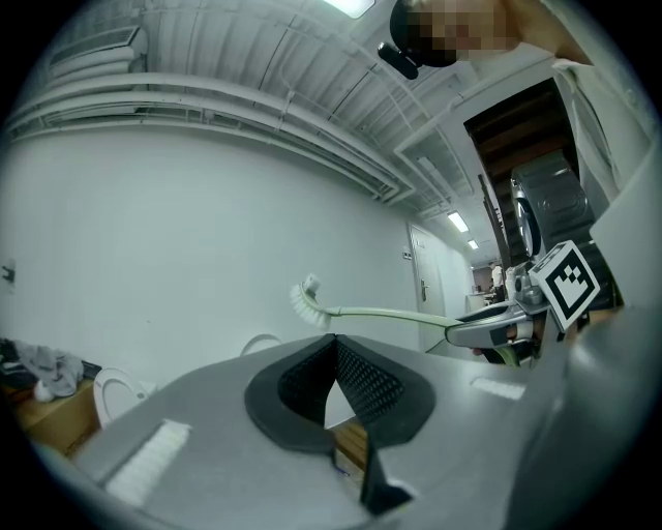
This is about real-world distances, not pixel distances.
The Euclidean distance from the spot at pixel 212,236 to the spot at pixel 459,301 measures 515 centimeters.
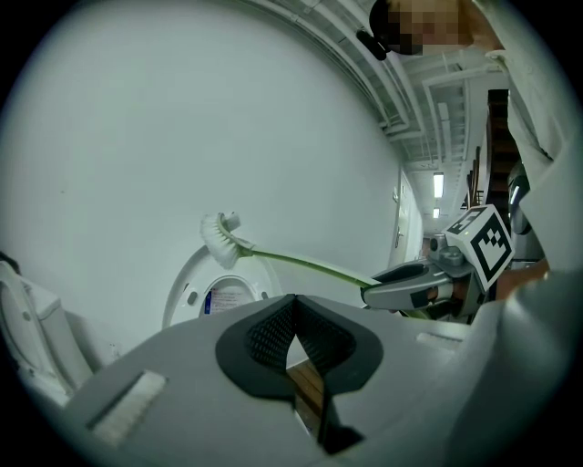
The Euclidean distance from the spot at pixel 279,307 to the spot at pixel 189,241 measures 45 centimeters.
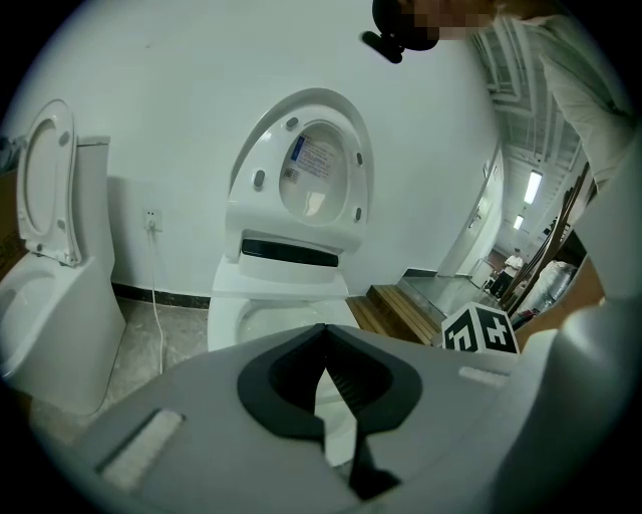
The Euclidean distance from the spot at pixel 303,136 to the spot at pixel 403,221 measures 79 centimeters.
